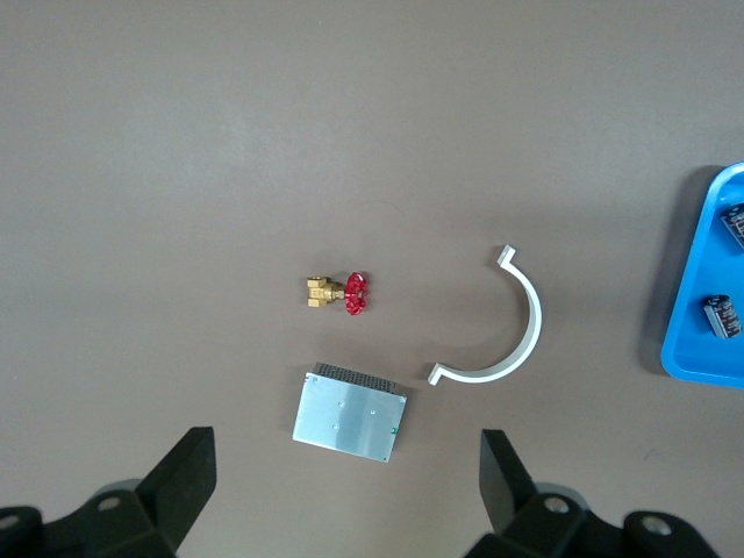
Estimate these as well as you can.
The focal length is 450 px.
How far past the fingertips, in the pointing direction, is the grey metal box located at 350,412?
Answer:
Approximately 39.7 centimetres.
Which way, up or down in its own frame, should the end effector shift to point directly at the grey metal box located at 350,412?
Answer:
Down.
